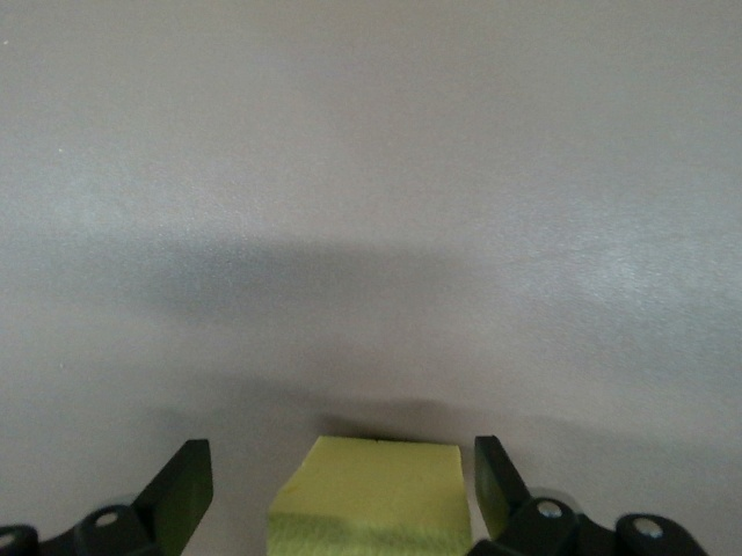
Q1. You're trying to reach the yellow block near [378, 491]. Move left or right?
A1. Right.

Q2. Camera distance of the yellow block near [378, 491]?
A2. About 14 cm.

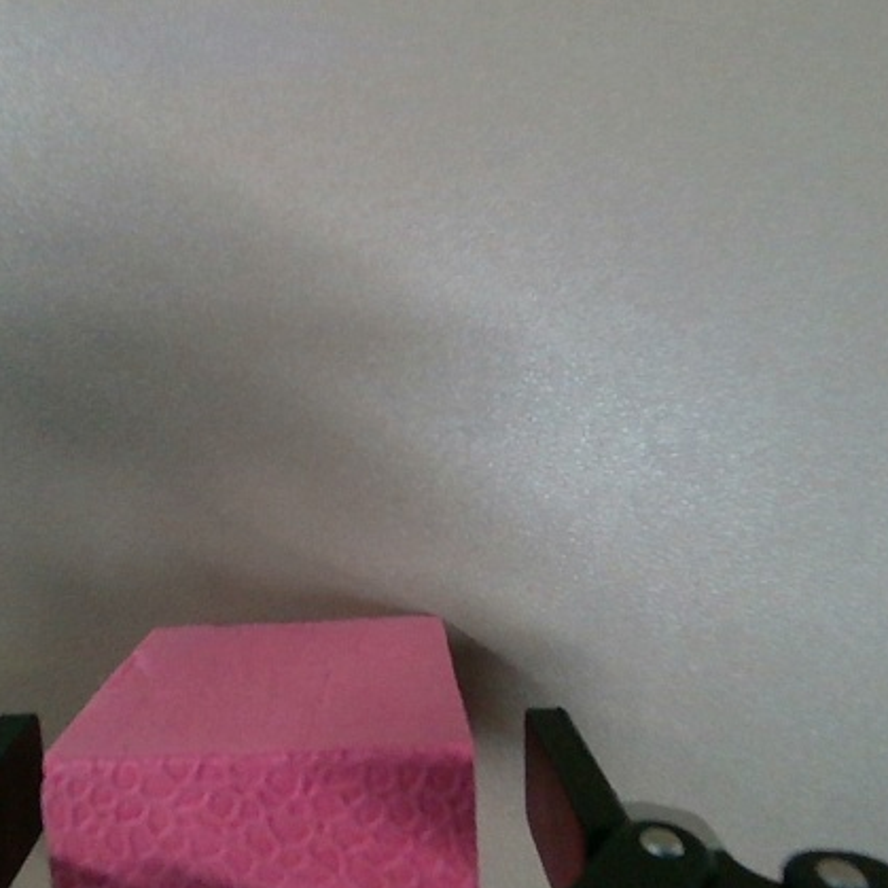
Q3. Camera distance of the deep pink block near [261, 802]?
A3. About 11 cm.

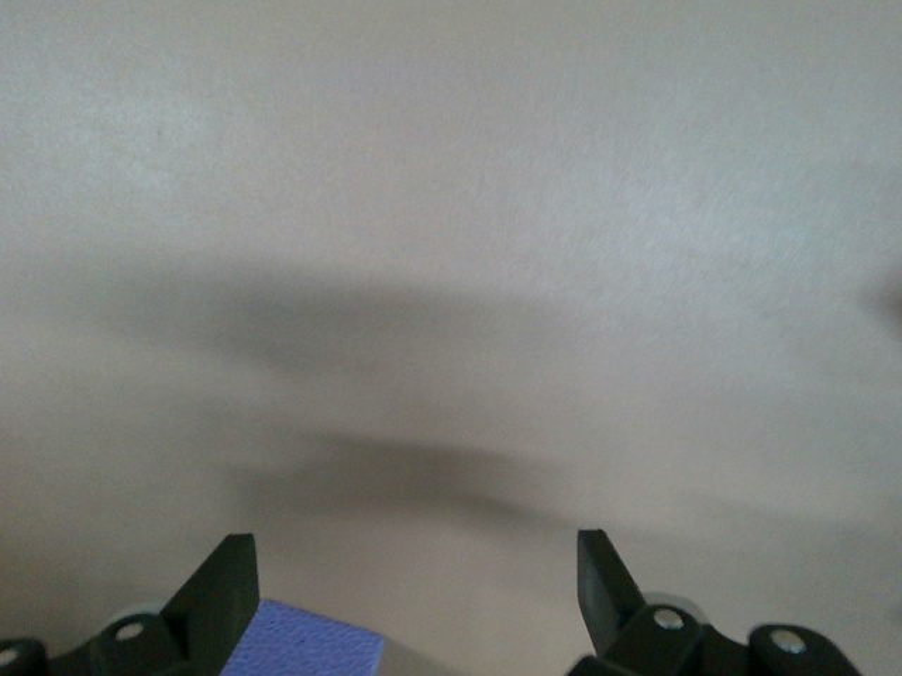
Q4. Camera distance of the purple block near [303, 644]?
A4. About 23 cm.

